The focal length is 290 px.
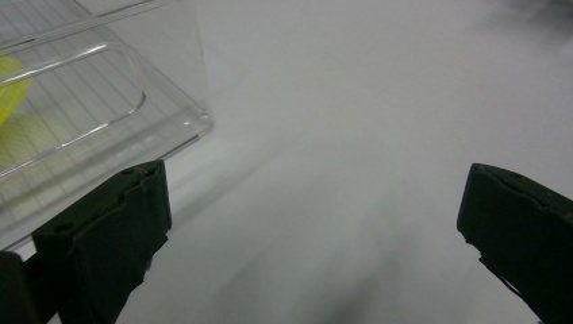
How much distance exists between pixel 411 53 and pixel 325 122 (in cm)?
11.8

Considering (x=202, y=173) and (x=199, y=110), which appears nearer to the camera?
(x=202, y=173)

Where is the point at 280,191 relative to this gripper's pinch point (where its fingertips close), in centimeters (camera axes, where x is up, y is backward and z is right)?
(-0.8, -3.8, -1.3)

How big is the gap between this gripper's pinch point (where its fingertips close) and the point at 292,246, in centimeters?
3.9

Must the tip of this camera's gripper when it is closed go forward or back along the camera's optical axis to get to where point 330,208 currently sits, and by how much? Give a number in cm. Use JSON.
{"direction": "forward", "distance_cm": 3.4}

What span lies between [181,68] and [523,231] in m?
0.20

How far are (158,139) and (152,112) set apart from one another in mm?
23

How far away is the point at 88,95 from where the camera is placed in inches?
7.09

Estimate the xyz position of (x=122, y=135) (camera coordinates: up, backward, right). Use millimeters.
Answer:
(15, -164, -91)

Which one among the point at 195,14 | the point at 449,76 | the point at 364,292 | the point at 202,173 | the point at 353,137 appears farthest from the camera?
the point at 195,14

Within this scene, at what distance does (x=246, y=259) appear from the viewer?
128 millimetres

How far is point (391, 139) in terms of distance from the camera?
0.18 metres

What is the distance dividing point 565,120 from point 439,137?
0.10 metres

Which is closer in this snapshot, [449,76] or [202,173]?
[202,173]

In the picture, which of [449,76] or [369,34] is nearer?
[449,76]

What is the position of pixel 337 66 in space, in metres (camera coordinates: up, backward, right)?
(0.071, -0.220, 0.039)

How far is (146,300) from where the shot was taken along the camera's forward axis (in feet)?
0.38

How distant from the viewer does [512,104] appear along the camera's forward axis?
210mm

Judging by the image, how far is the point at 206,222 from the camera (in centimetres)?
13.7

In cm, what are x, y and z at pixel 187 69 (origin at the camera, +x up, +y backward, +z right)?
(6.4, -20.3, -6.8)

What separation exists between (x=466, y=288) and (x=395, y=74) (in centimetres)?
15.3

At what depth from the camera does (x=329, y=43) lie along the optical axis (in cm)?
23.9

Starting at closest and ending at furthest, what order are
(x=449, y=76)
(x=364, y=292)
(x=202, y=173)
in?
(x=364, y=292)
(x=202, y=173)
(x=449, y=76)

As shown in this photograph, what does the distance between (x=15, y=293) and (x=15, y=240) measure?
9.6cm

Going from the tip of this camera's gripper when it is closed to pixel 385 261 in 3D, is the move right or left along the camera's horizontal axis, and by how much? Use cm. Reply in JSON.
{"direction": "right", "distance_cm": 3.5}

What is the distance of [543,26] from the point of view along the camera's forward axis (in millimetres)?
290

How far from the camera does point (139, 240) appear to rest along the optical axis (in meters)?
0.07
